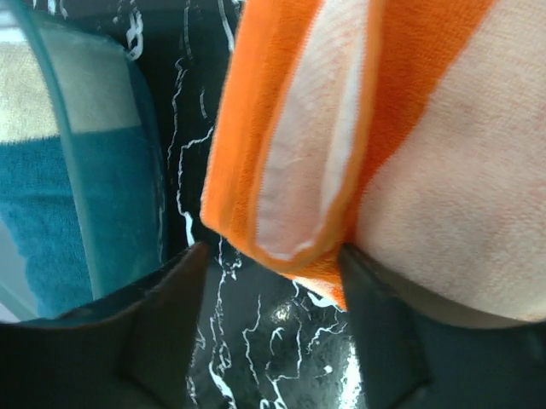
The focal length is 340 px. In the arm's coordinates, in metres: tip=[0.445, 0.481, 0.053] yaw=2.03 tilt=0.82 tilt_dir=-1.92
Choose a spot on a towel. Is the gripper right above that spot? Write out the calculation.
Towel: at (381, 127)
Spot straight below the gripper: (272, 251)
Offset right in the picture ~ 0.039 m
Offset up in the picture ~ 0.054 m
Picture right, in the arm's axes = (cos(yaw), sin(yaw)) = (cos(2.03), sin(2.03)) = (-0.443, 0.896)
Picture up, in the arm's axes = (-sin(yaw), cos(yaw)) = (-0.896, -0.443)
Move = offset right * picture right + offset up * picture up = 0.039 * (-0.443, 0.896) + 0.054 * (-0.896, -0.443) = (-0.066, 0.011) m
New position = tip + move = (0.445, 0.481) + (-0.066, 0.011) = (0.379, 0.492) m
Length of the move = sqrt((-0.066)**2 + 0.011**2) = 0.067 m
Lined up (within 0.02 m)? 0.067 >= 0.02, so no
